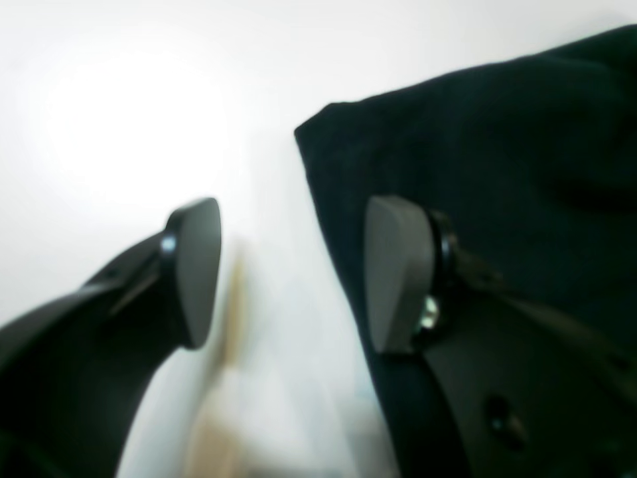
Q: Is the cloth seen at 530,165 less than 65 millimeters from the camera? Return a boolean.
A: false
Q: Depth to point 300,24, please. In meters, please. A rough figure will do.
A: Close to 0.14 meters.
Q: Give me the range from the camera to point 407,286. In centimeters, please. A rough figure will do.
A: 8 centimeters.
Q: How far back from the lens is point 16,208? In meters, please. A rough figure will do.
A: Approximately 0.11 meters.
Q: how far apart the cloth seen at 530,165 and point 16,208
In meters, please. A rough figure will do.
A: 0.18 meters or so.
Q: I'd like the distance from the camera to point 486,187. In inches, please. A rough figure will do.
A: Approximately 5 inches.
